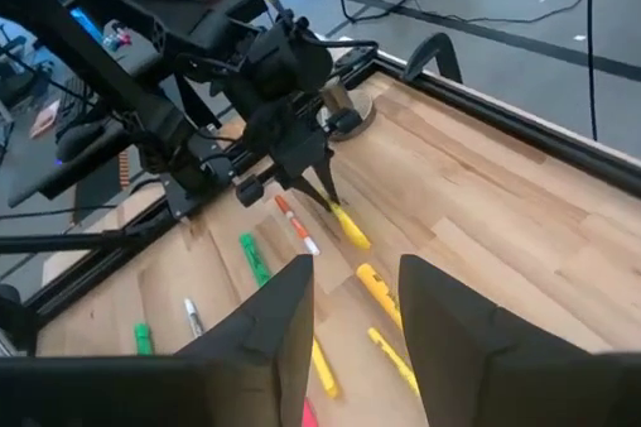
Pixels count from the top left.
What planar move lines the claw up with the yellow marker at column 376, row 286, no forward motion in mm? No need to be exact. Use a full sentence.
Answer:
To center the yellow marker at column 376, row 286 on the tool axis, the gripper moves 47 millimeters to the right and 178 millimeters down.
Compute the distance along the gripper's forward axis from the finger tips to the yellow marker at column 376, row 286. (in mm) No need to be exact. Use a full sentence.
Answer:
The yellow marker at column 376, row 286 lies ahead of the gripper tips, along the gripper axis, by 277 millimeters.
